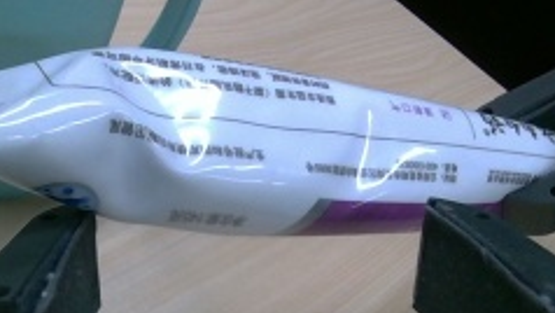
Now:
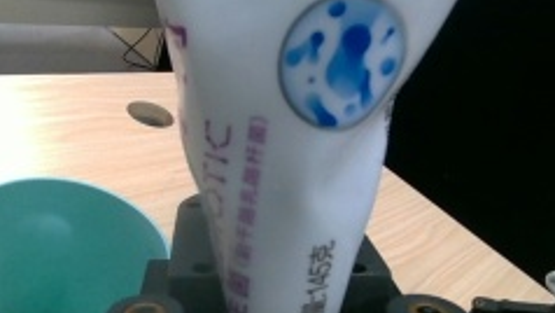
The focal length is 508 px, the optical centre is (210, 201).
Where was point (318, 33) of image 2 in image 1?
moved
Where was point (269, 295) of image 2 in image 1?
moved
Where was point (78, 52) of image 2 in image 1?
out of view
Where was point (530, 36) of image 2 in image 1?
out of view
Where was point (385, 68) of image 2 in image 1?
moved
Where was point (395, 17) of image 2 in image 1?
moved
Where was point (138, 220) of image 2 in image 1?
out of view
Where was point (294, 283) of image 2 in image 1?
moved
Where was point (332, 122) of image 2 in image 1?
moved
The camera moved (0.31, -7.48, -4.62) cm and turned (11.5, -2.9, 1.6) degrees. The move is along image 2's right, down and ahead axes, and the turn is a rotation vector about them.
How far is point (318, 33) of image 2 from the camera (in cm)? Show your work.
In image 1: it moved, so can't triangulate
Depth by eye ≈ 5.0 cm
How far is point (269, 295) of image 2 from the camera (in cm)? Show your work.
In image 1: it moved, so can't triangulate
Depth by eye ≈ 6.9 cm
